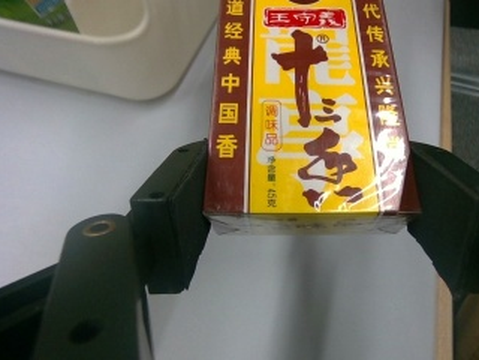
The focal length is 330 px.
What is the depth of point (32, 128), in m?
0.189
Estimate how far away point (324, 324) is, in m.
0.143
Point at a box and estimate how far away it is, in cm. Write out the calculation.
Pixel: (309, 168)
Opposite edges: (213, 117), (403, 117)
Size in the image = 403 − 213 = 190 px
Real size ≈ 5.2 cm
Distance from the camera = focal length × real size / size in the image = 330 × 5.2 / 190 = 9.0 cm
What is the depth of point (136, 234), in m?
0.068
